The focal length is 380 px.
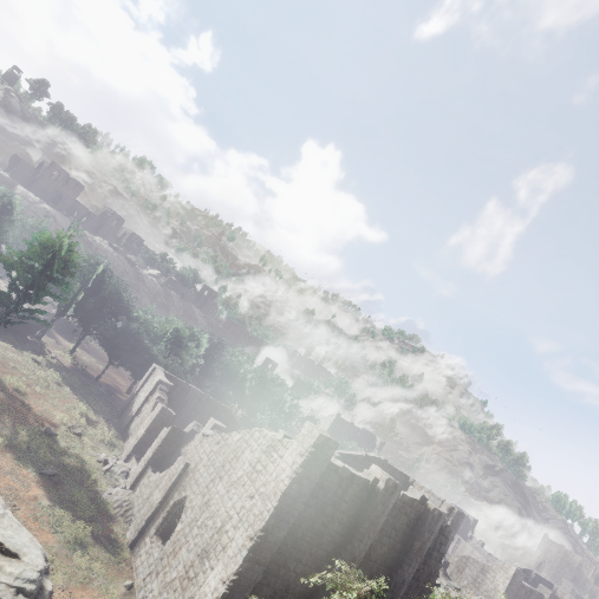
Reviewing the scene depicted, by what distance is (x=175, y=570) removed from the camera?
18025 millimetres

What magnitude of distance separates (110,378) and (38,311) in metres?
24.3

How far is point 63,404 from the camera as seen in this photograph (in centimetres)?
3168

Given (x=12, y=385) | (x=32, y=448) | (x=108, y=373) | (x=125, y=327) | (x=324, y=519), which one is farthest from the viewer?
(x=108, y=373)

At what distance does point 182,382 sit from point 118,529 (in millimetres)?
20461

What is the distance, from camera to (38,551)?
14.6m

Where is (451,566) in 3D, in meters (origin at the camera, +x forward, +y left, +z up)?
(39.30, -16.43, -29.00)

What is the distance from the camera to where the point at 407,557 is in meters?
19.3

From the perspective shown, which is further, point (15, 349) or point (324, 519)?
point (15, 349)

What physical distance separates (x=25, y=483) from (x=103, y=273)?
30498 mm

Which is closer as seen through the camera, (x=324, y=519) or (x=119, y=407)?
(x=324, y=519)

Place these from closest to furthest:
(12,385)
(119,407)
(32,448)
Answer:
(32,448)
(12,385)
(119,407)

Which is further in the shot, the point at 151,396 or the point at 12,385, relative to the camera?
the point at 151,396

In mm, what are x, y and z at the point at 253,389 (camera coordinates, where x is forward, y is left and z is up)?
(76399, 9552, -18715)

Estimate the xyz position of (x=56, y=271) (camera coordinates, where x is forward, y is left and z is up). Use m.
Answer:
(31.08, 20.04, 2.19)

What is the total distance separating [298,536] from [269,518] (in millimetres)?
2347

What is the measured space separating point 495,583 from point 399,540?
24537mm

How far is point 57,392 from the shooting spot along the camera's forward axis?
32.5 meters

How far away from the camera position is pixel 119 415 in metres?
39.7

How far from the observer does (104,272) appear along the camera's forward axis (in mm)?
46533

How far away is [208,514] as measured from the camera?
1885 cm

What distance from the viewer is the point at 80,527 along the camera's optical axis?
802 inches

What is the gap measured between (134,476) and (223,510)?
12.8 m
